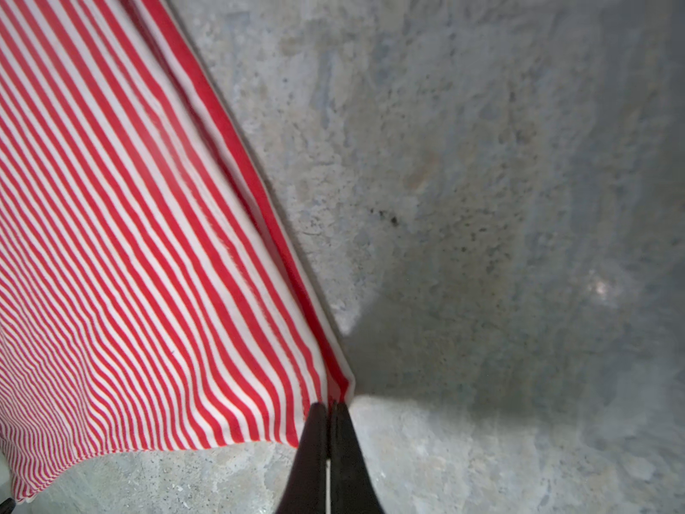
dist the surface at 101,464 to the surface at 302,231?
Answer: 0.250 m
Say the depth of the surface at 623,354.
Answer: 0.073 m
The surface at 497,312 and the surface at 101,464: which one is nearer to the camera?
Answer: the surface at 497,312
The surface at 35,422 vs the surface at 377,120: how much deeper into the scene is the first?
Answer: 0.143 m
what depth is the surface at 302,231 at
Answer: 0.091 m
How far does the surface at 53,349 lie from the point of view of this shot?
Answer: 0.167 m
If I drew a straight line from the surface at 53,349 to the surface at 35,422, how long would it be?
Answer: 0.109 m
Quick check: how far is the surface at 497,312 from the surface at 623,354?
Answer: 0.028 m
